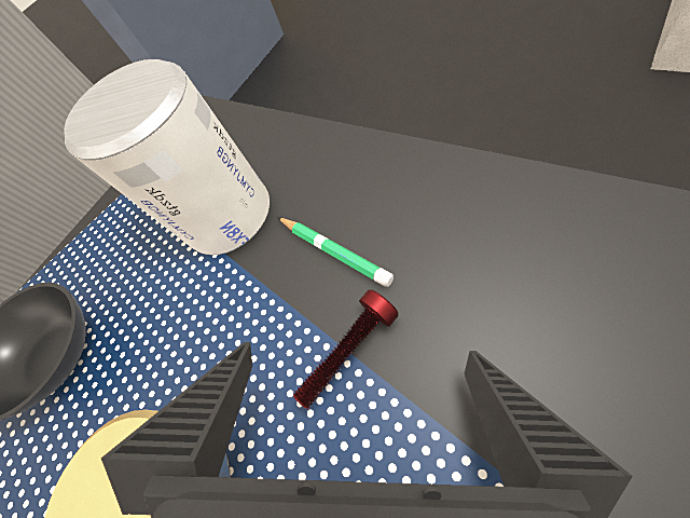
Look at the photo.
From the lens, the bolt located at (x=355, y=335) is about 7.5 inches away.
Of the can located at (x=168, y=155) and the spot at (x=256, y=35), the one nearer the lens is the can located at (x=168, y=155).
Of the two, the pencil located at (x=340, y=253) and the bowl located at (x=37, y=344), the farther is the bowl.
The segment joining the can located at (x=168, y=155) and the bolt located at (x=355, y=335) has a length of 5.4 inches.
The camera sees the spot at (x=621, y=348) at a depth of 6.7 inches.
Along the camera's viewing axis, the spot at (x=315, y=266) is 9.3 inches out.
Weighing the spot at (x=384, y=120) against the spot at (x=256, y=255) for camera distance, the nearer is the spot at (x=256, y=255).
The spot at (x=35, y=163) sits 19.6 inches from the camera.
